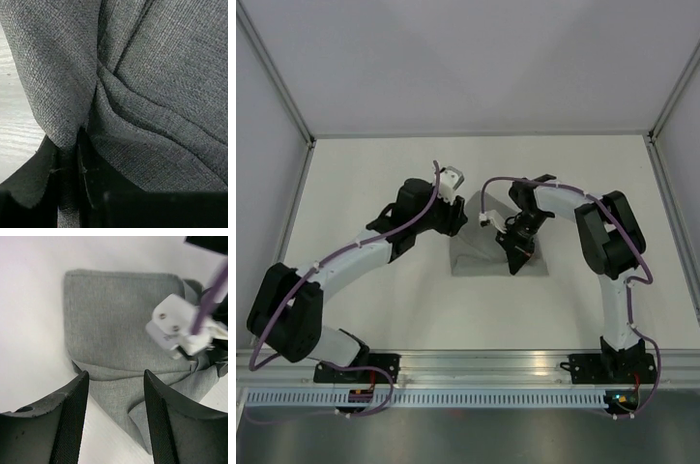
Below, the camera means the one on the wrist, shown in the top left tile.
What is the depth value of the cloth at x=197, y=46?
10.8 centimetres.
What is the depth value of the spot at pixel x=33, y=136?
17.1 centimetres.
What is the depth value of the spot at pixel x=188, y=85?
11.6 centimetres.
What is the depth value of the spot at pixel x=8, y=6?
10.1 centimetres.
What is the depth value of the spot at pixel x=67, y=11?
10.5 centimetres.
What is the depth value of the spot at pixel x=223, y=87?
11.1 centimetres.
